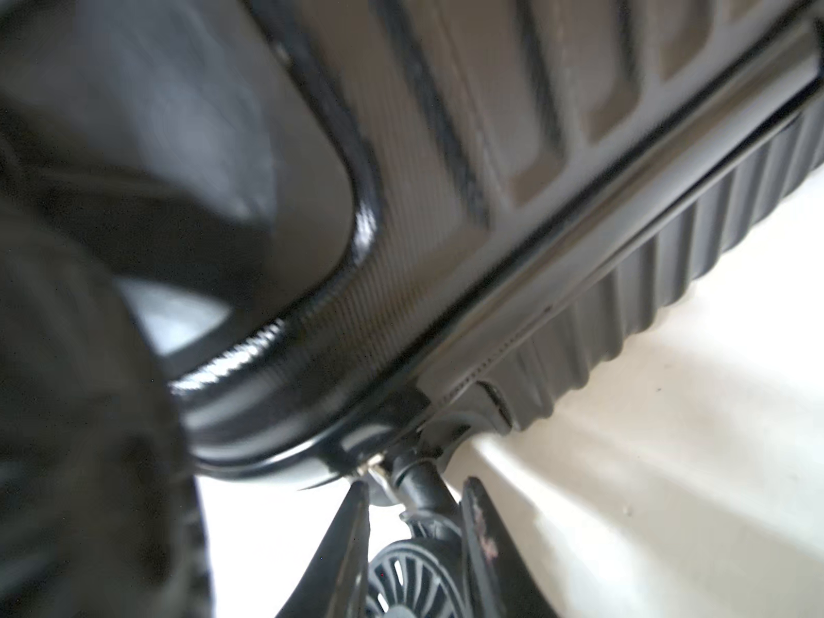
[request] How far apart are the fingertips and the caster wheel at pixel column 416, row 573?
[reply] Something like 2.7 centimeters.
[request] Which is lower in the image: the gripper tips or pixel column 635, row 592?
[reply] In the image, pixel column 635, row 592 appears lower than the gripper tips.
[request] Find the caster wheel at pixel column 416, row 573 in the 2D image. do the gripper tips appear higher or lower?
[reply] The gripper tips are higher in the 2D image.
